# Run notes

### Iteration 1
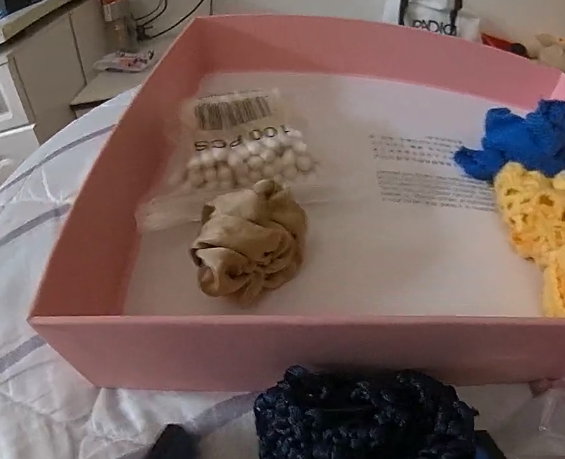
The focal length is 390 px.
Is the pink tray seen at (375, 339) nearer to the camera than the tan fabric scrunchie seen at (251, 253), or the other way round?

the pink tray

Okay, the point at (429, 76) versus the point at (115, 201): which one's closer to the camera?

the point at (115, 201)

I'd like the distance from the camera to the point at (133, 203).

17.5 cm

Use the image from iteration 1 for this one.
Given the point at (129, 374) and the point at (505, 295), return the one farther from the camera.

the point at (505, 295)


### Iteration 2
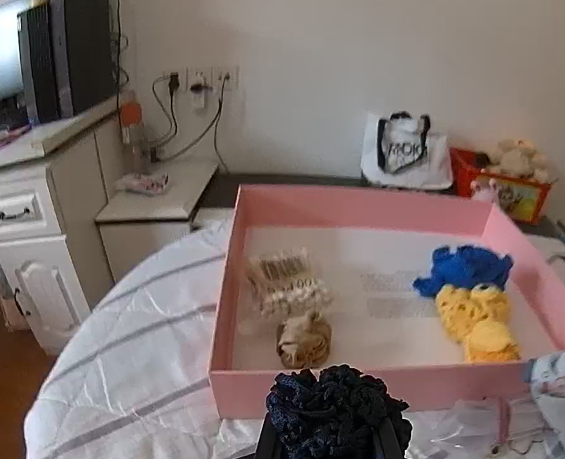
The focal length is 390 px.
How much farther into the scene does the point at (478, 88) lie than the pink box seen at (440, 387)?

105.4 cm

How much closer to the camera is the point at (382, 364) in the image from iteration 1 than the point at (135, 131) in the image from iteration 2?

126.6 cm

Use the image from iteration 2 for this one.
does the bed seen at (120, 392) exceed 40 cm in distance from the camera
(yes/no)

no

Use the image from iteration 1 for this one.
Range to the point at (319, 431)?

9.4 cm

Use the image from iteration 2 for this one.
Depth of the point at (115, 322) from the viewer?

34.0 cm

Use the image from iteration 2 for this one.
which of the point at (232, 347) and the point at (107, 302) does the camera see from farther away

the point at (107, 302)

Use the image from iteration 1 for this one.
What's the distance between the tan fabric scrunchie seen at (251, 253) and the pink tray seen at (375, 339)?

5.9 cm

